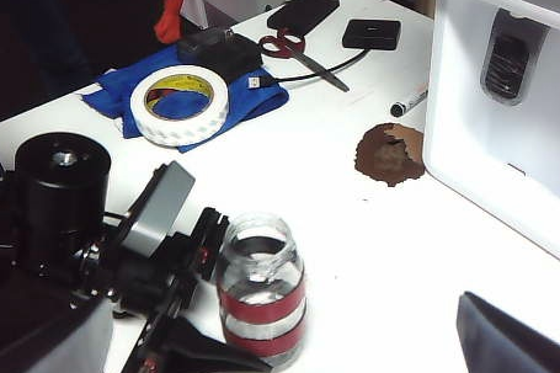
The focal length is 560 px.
What is the camera-relative position of the tape roll, in cm, with the axes x right, y down, z forward?
Answer: [-8.6, -3.8, 64.9]
If the camera's axes are x right, y down, z forward, what are the coordinates of the bottle relative to the camera, in cm?
Answer: [-0.7, 6.9, 36.4]
